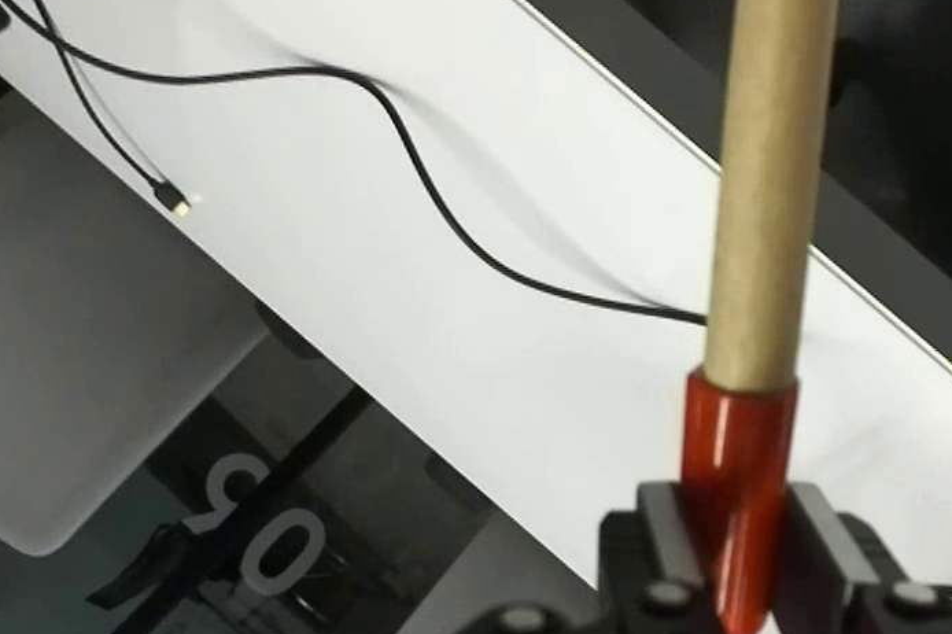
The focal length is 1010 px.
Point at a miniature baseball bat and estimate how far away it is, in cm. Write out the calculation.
Location: (757, 271)
Edges: (711, 284), (804, 295)
Span in the image = √((804 − 711)² + (295 − 284)²) = 94 px
Real span ≈ 1.4 cm
Distance from the camera = focal length × real span ÷ span in the image = 1010 × 1.4 ÷ 94 = 15.0 cm
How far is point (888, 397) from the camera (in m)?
0.554
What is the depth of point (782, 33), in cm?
14.5
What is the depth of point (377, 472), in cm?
476.2
